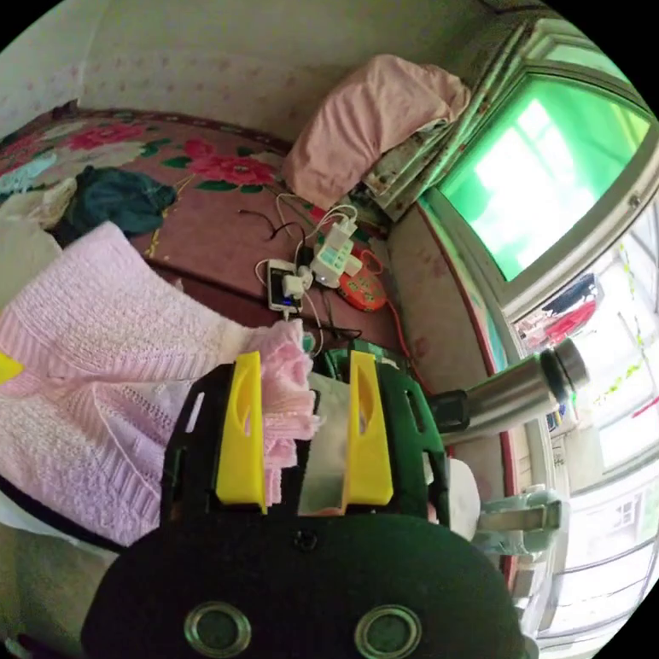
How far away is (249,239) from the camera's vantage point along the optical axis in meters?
0.70

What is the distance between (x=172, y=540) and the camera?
0.03 metres

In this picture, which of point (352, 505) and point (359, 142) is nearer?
point (352, 505)

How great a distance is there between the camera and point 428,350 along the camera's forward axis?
2.516 ft

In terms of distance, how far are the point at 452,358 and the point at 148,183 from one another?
104.7 cm

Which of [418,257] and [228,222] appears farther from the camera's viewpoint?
[418,257]

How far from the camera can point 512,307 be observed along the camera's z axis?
67.2 centimetres

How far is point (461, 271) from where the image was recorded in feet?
2.60

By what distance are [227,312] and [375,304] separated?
488 millimetres

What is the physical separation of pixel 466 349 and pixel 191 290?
75.8 centimetres

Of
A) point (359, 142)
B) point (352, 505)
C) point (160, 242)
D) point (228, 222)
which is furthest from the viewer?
point (359, 142)

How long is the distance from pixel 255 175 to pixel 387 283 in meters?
0.78

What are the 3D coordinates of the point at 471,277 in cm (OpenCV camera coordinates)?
(53.9, -20.6, 82.3)

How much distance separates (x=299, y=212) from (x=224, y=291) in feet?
1.80

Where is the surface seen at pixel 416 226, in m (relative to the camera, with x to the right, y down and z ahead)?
(0.403, -0.469, 1.017)

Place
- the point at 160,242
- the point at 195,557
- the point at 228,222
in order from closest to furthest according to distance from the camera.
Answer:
the point at 195,557
the point at 160,242
the point at 228,222

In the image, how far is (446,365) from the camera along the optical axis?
2.269ft

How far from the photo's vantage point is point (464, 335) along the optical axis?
26.18 inches

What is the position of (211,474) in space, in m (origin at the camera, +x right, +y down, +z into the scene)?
(-0.034, 0.042, 0.056)

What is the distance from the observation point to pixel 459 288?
0.74 meters

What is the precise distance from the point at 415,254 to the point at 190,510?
1.08m

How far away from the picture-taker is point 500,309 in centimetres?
70.1

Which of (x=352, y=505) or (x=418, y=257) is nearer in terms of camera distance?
(x=352, y=505)
